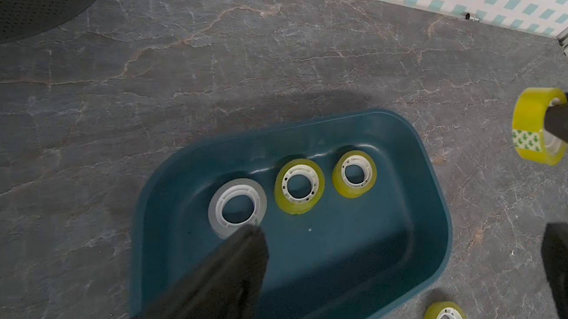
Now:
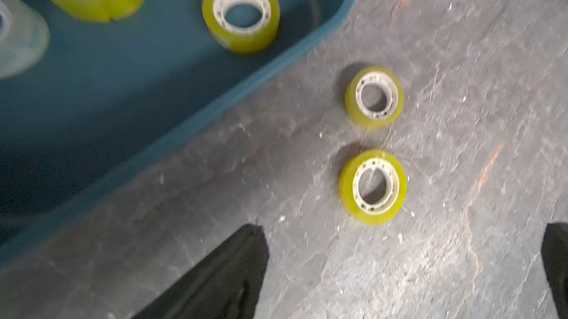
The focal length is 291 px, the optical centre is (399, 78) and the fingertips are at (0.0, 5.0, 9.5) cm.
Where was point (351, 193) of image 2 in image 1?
out of view
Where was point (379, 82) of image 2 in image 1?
[451, 316]
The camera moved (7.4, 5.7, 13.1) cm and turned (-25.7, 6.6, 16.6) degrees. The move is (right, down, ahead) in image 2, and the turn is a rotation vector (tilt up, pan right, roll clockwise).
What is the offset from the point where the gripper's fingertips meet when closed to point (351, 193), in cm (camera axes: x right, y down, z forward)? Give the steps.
In image 1: out of view, so can't triangulate
Depth by eye ≈ 20.3 cm
Right of the camera ≈ -3.3 cm
Down from the camera ≈ 7.6 cm
From the fingertips = (right, down, depth) − fingertips = (-3.3, 7.6, 20.3) − (0.0, 5.0, 9.5) = (-3.3, 2.6, 10.8) cm
Between the fingers? no
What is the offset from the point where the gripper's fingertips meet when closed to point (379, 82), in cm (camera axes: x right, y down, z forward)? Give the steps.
In image 1: (451, 316)
Lens distortion: small
With the camera's turn undone = (451, 316) rotated by (25.7, -6.6, -16.6) degrees = (445, 133)
Parallax in x = 445 − 379 = 66 px
Pixels from centre = 445 − 399 = 46 px
Depth = (focal length × move right − pixels from centre × move ahead) ÷ parallax = (291 × 7.4 − 46 × 13.1) ÷ 66 = (2153.4 − 602.6) ÷ 66 = 1550.8 ÷ 66 = 23.5 cm
Right of the camera = (x − centre x) × depth ÷ focal length = (379 − 399) × 23.5 ÷ 291 = -1.6 cm
Down from the camera = (y − centre y) × depth ÷ focal length = (82 − 78) × 23.5 ÷ 291 = 0.3 cm
From the fingertips = (right, down, depth) − fingertips = (-1.6, 0.3, 23.5) − (0.0, 5.0, 9.5) = (-1.6, -4.7, 14.0) cm
Between the fingers? no
